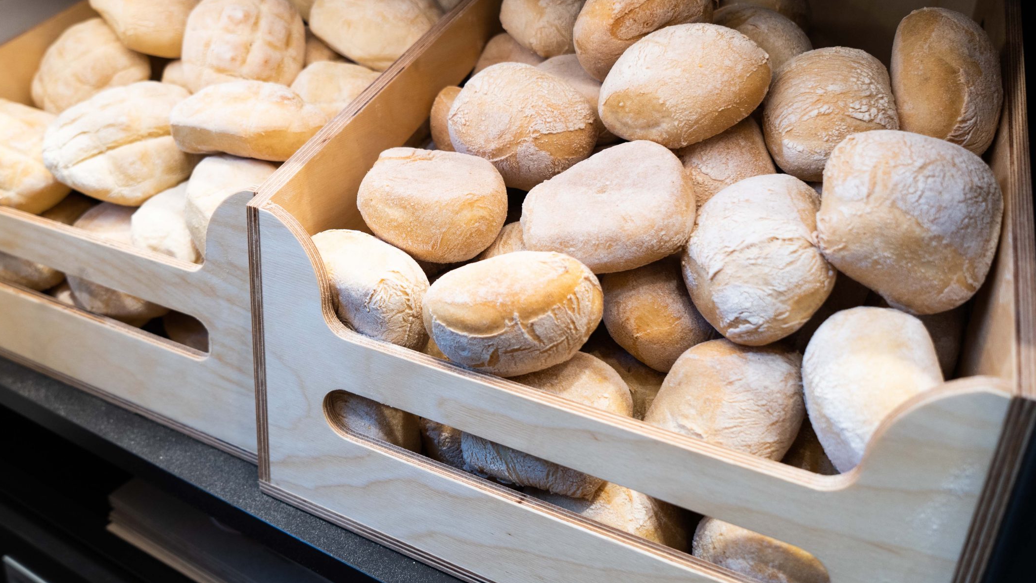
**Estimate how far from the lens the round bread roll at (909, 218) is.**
about 0.477 metres

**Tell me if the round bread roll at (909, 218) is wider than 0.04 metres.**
yes

